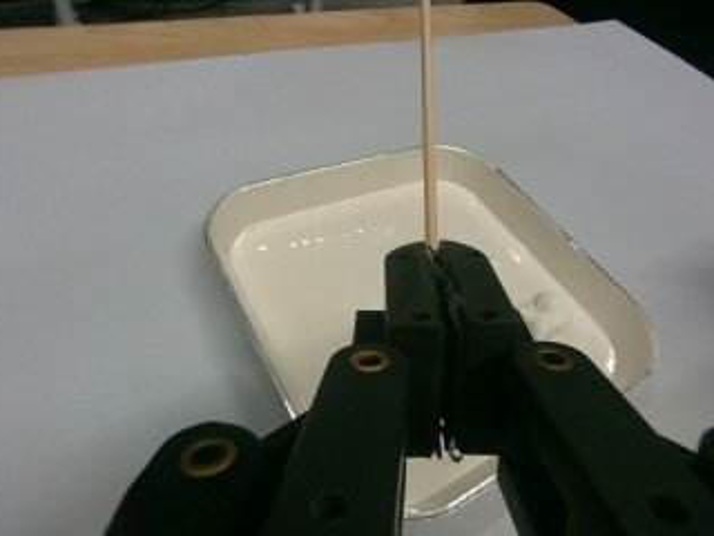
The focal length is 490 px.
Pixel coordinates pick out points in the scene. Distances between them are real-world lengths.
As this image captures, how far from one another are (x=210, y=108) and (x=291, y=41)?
0.141 meters

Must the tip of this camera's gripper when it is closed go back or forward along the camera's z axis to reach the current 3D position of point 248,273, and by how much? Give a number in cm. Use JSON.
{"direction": "forward", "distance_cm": 9.5}

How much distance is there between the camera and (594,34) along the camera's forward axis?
446 mm

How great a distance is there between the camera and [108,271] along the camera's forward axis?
0.652ft

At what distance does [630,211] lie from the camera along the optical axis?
0.902 ft

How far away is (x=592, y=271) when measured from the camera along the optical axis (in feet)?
0.696

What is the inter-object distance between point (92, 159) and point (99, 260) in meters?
0.066

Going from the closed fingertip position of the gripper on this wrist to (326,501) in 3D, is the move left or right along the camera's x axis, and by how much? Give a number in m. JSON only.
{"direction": "left", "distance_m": 0.020}

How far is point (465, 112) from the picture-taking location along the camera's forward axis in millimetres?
318

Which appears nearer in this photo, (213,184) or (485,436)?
(485,436)

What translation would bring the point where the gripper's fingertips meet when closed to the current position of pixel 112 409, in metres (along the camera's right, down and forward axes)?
(-0.097, 0.044, 0.052)

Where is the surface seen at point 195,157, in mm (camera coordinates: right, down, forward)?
(-82, -56, 251)

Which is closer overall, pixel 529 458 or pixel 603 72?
pixel 529 458

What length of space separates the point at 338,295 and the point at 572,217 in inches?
5.77

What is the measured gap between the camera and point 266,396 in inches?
6.79

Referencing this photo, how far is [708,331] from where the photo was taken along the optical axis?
22.1 centimetres

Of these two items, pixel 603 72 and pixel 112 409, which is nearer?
pixel 112 409

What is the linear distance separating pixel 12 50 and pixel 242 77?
15.0 centimetres

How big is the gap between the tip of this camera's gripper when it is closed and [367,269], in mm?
105

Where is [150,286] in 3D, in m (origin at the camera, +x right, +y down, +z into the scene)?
(-0.081, 0.007, 0.196)

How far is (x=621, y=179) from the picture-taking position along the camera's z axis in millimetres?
294

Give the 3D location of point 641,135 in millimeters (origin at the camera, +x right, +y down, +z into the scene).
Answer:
(205, -96, 336)

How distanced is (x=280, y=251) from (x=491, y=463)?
12.1 centimetres

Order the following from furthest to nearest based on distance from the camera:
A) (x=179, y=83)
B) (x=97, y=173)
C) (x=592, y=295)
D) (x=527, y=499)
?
(x=179, y=83), (x=97, y=173), (x=592, y=295), (x=527, y=499)

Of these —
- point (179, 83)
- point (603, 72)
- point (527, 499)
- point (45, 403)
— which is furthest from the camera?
point (603, 72)

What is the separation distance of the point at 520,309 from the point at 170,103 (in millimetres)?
219

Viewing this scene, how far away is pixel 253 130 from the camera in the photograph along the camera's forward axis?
273 mm
